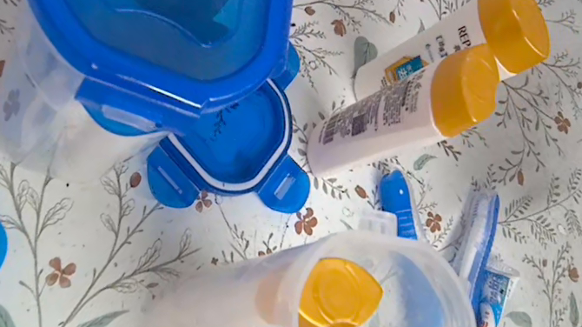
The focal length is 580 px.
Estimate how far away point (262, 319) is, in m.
0.175
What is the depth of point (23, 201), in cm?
27.2
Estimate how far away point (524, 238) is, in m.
0.420
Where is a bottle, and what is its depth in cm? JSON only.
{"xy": [444, 99], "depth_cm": 26.3}
